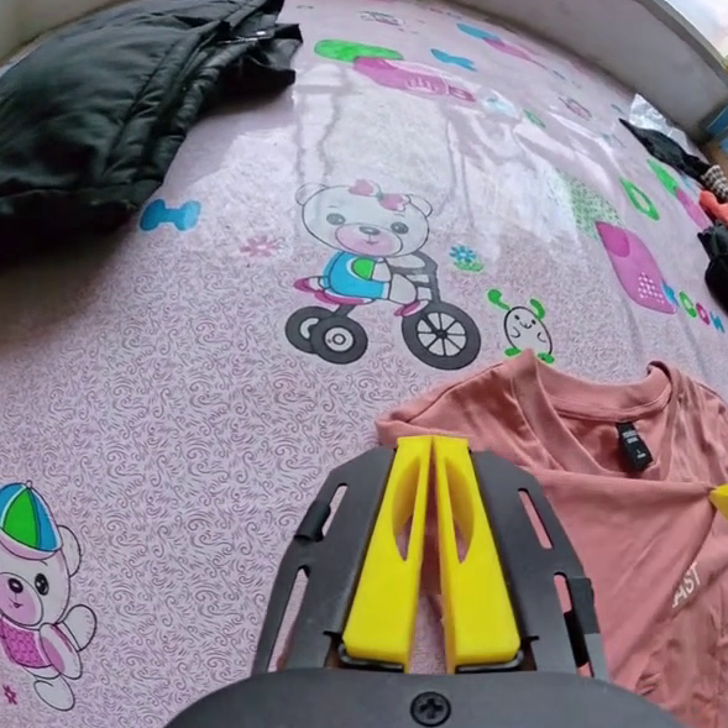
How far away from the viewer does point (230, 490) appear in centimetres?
22.2

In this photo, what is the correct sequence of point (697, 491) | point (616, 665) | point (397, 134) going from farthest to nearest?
point (397, 134) > point (697, 491) > point (616, 665)

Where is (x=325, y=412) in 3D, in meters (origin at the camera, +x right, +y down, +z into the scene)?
(-0.029, 0.035, 0.255)

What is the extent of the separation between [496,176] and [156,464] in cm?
50.4

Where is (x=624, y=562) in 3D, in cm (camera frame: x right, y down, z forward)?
(24.0, 17.3, 22.2)

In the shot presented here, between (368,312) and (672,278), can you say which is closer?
(368,312)

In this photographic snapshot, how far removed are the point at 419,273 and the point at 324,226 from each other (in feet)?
0.334

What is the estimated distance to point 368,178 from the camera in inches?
14.72

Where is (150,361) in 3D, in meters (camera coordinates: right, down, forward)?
(-0.168, -0.010, 0.252)

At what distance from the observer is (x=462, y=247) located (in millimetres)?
352

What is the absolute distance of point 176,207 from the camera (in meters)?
0.320

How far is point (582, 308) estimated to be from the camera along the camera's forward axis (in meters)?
0.355

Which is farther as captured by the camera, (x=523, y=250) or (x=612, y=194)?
(x=612, y=194)

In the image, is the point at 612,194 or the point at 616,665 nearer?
the point at 616,665

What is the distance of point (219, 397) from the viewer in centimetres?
24.8

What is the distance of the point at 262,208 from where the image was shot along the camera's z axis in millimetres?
331

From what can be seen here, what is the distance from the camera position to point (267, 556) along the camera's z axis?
20.6 centimetres

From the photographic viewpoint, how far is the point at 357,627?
0.056m

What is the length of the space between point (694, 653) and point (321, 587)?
513 mm

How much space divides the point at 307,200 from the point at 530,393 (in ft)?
0.932

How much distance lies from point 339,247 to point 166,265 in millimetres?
157

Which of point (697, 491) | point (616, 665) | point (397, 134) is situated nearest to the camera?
point (616, 665)

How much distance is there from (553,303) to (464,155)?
0.825 feet
